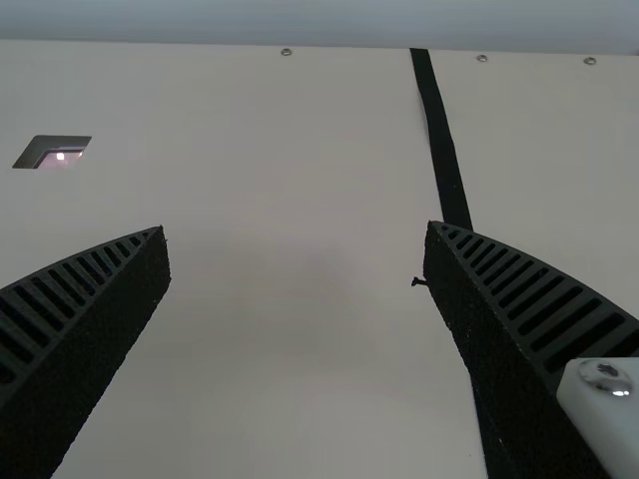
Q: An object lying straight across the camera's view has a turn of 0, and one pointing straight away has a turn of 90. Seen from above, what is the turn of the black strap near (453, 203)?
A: About 88°
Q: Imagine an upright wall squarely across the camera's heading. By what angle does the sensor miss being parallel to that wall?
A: About 54°
